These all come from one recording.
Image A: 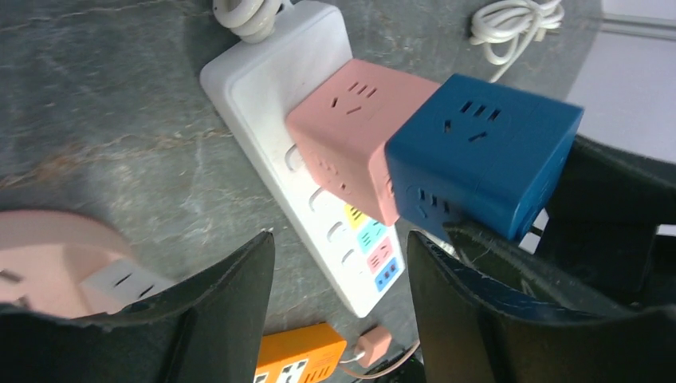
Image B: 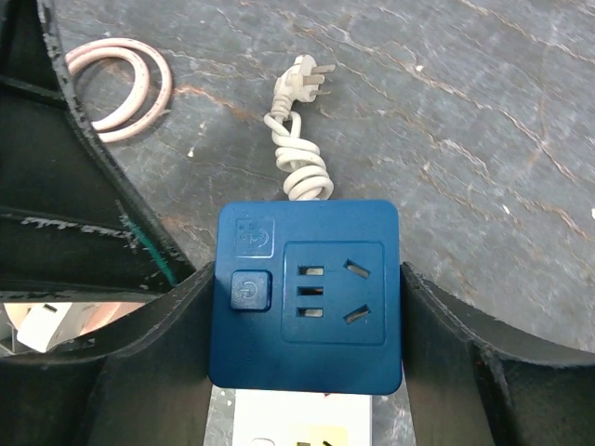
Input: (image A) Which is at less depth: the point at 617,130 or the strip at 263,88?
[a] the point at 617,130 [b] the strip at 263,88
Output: [b]
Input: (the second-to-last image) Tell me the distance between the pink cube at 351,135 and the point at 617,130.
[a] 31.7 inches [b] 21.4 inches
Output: [a]
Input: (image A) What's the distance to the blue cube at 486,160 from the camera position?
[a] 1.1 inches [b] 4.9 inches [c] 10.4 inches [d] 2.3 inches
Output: [b]
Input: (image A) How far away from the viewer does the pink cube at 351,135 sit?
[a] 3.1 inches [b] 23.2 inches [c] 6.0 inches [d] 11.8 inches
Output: [c]
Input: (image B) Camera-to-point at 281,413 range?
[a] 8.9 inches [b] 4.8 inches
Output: [a]
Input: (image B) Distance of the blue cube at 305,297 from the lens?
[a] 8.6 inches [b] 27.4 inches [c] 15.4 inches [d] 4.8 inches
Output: [d]
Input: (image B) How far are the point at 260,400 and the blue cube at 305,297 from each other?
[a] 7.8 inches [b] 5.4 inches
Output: [b]
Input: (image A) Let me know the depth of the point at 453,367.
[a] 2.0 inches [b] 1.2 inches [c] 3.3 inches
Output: [c]
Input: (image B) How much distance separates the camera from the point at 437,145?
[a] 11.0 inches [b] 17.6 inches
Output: [a]
